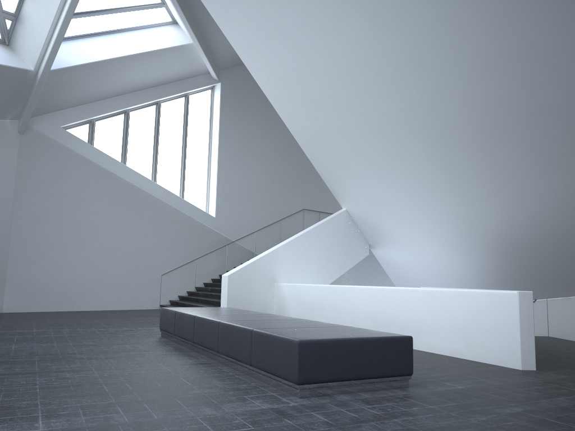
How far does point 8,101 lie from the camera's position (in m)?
14.5

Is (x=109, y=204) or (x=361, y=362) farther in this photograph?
(x=109, y=204)

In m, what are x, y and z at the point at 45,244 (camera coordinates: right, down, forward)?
(-7.79, 0.95, 16.04)

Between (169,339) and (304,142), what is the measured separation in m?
8.06

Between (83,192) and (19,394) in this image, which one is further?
(83,192)

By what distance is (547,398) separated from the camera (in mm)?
5214

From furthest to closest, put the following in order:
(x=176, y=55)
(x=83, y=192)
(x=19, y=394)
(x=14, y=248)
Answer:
(x=176, y=55)
(x=83, y=192)
(x=14, y=248)
(x=19, y=394)

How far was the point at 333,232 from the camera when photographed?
54.9 ft

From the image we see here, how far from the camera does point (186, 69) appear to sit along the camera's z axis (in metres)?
19.6

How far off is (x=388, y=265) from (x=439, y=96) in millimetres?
10831

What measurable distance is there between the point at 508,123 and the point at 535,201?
195cm

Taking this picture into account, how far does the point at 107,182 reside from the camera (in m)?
17.6

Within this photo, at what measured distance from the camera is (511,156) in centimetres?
887

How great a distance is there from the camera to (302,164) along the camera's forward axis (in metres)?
24.5

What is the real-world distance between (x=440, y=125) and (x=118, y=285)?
1269 centimetres

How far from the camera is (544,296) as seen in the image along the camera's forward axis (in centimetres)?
1201

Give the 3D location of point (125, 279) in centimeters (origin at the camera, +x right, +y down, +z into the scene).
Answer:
(-579, 230, 1780)

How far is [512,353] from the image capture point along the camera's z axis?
7082mm

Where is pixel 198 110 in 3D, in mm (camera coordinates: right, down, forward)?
(-3800, -4496, 21262)

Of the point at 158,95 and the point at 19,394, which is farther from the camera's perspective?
the point at 158,95

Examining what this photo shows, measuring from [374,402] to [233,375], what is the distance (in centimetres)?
191

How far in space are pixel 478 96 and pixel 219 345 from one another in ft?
18.9

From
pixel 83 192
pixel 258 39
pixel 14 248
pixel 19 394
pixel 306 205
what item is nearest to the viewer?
pixel 19 394
